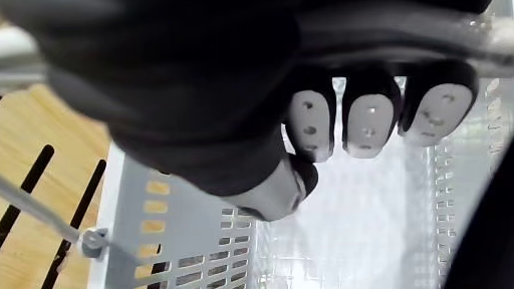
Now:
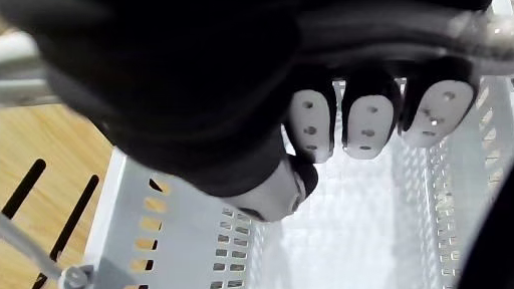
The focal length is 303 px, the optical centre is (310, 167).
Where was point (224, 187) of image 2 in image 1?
on the gripper
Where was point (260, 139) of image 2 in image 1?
on the gripper
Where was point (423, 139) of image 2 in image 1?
on the gripper
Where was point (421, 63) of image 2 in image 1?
on the gripper
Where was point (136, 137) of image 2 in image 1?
on the gripper
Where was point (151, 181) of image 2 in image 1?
hidden
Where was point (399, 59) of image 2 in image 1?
on the gripper
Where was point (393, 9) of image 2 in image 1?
on the gripper
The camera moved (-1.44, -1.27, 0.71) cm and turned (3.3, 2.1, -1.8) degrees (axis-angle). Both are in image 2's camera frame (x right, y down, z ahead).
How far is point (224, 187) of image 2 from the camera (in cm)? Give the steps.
Match in image 1: it moves with the camera, so can't triangulate
Estimated depth ≈ 8.0 cm
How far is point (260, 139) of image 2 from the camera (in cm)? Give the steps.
Match in image 1: it moves with the camera, so can't triangulate
Estimated depth ≈ 7.1 cm
